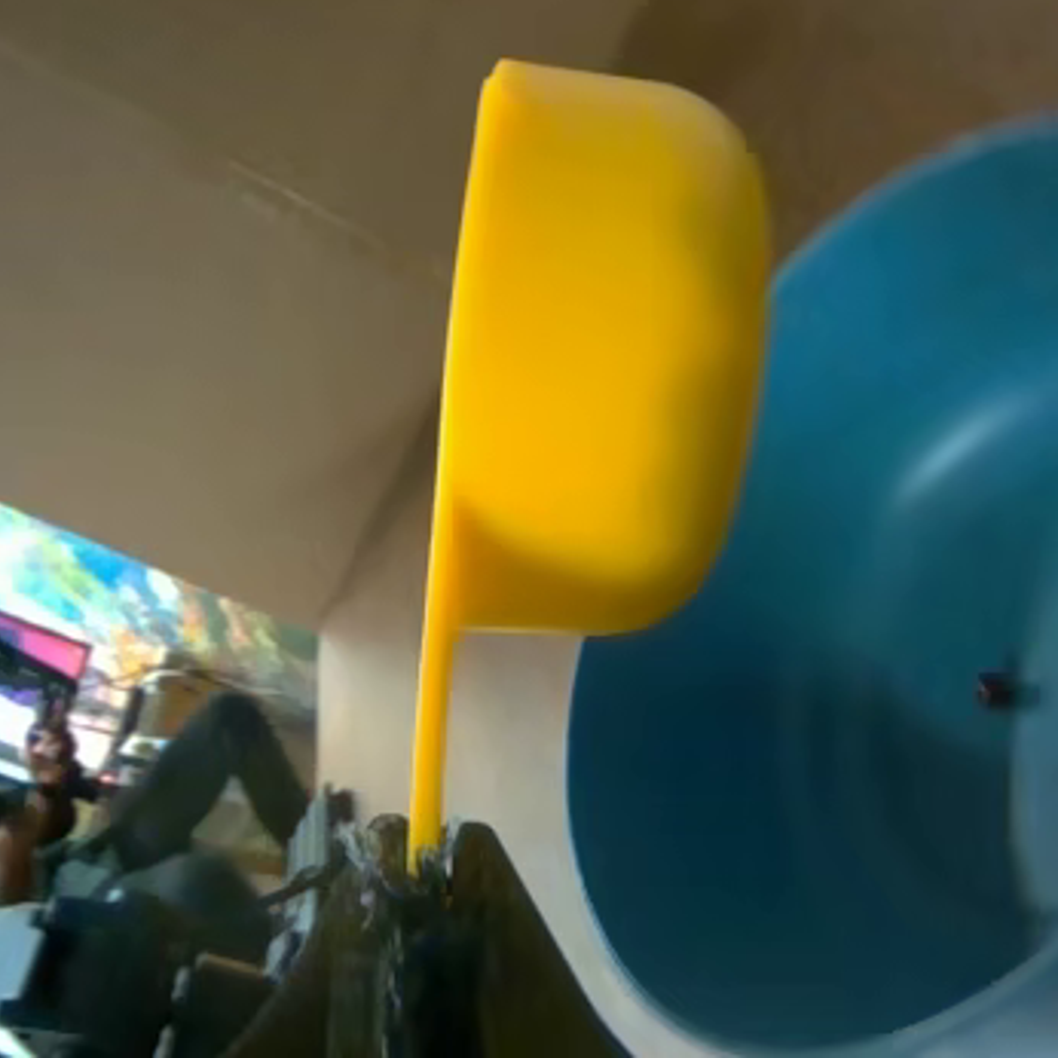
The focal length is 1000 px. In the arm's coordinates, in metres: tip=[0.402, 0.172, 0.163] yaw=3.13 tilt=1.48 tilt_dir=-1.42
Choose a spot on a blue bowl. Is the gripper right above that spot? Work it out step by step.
Blue bowl: at (998, 787)
Spot straight below the gripper: (968, 1049)
Error right in the image ~ -0.013 m (as if seen from straight overhead; perspective puts the point's pixel right of the landing spot)
Error up in the image ~ 0.074 m
Image right, in the arm's axes = (cos(yaw), sin(yaw)) = (cos(3.13), sin(3.13)) = (-1.000, 0.012)
Image up, in the arm's axes = (-sin(yaw), cos(yaw)) = (-0.012, -1.000)
Move = error right * image right + error up * image up = -0.013 * (-1.000, 0.012) + 0.074 * (-0.012, -1.000) = (0.012, -0.074) m
Goal = tip + move = (0.402, 0.172) + (0.012, -0.074) = (0.414, 0.098) m
Length of the move = sqrt(0.012**2 + (-0.074)**2) = 0.075 m
Lined up (within 0.02 m)? 0.075 >= 0.02, so no
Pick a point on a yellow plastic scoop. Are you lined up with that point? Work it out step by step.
Yellow plastic scoop: at (606, 344)
Spot straight below the gripper: (968, 1049)
Error right in the image ~ 0.043 m (as if seen from straight overhead; perspective puts the point's pixel left of the landing spot)
Error up in the image ~ 0.031 m
Image right, in the arm's axes = (cos(yaw), sin(yaw)) = (cos(3.13), sin(3.13)) = (-1.000, 0.012)
Image up, in the arm's axes = (-sin(yaw), cos(yaw)) = (-0.012, -1.000)
Move = error right * image right + error up * image up = 0.043 * (-1.000, 0.012) + 0.031 * (-0.012, -1.000) = (-0.043, -0.030) m
Goal = tip + move = (0.402, 0.172) + (-0.043, -0.030) = (0.359, 0.142) m
Length of the move = sqrt((-0.043)**2 + (-0.030)**2) = 0.052 m
Lined up (within 0.02 m)? 0.052 >= 0.02, so no
